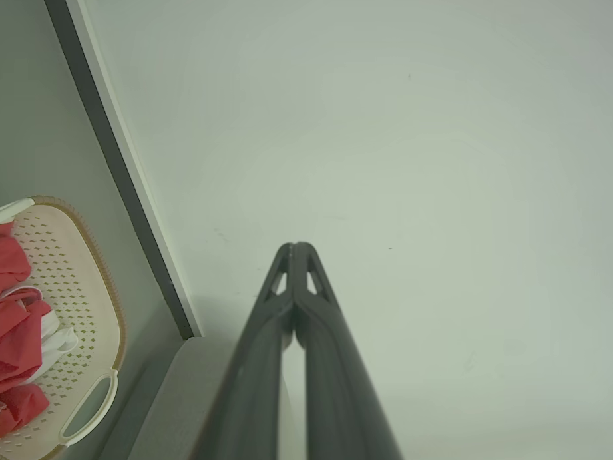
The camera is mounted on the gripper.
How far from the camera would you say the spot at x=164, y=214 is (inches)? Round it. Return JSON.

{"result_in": 28}

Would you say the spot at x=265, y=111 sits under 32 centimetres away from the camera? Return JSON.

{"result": false}

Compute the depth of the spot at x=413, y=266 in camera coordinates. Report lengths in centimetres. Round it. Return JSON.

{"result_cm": 71}

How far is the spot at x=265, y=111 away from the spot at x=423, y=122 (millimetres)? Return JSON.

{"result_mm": 282}

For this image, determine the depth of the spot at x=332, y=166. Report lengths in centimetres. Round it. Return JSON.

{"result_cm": 63}

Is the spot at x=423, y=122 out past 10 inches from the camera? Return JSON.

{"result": true}

